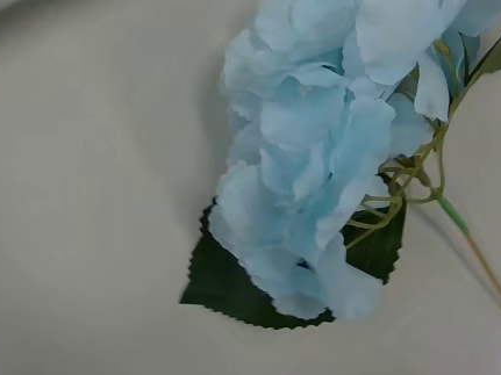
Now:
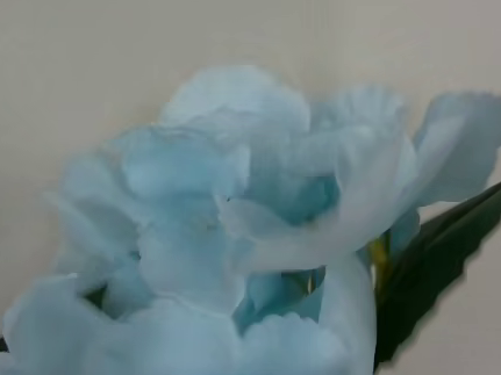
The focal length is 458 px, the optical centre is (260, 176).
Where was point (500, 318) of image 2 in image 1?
out of view
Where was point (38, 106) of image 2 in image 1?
[106, 202]
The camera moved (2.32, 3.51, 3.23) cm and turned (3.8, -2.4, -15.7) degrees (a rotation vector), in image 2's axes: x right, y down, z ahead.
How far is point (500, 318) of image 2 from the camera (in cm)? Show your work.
In image 1: out of view, so can't triangulate
Depth ≈ 22.5 cm
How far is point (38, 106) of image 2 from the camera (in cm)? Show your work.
In image 1: (106, 202)
Lens distortion: small
Corrected for the turn = (106, 202) rotated by (-3.8, 2.4, 15.7) degrees = (121, 192)
Parallax in y = 192 - 106 = 86 px
Pixels from centre = 192 - 176 = 16 px
Depth = (focal length * move down - pixels from centre * move ahead) / parallax = (458 * 3.51 - 16 * 3.23) / 86 = (1607.58 - 51.68) / 86 = 1555.9 / 86 = 18.1 cm
